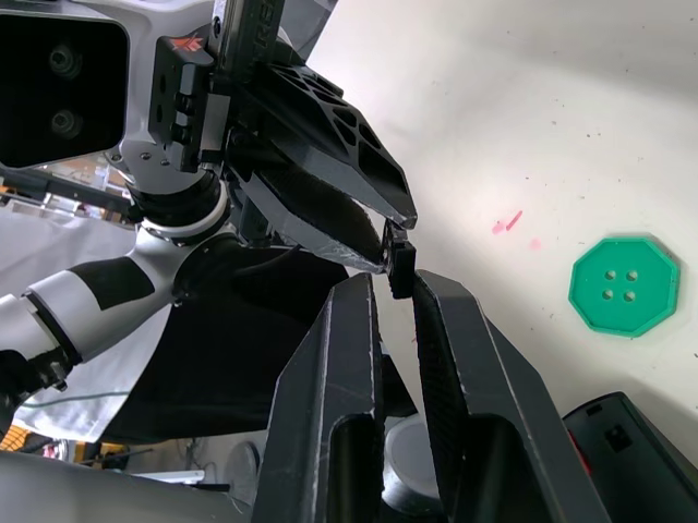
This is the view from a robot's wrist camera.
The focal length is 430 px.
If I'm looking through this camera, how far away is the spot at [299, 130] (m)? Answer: 0.115 meters
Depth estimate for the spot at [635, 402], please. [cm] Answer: 17.8 centimeters
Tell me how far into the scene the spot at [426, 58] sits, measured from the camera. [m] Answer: 0.367 meters
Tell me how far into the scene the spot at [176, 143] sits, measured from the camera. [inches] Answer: 5.2 inches
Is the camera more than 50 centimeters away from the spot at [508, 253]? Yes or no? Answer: no
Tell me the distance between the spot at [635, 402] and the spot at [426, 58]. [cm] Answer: 30.6 centimeters
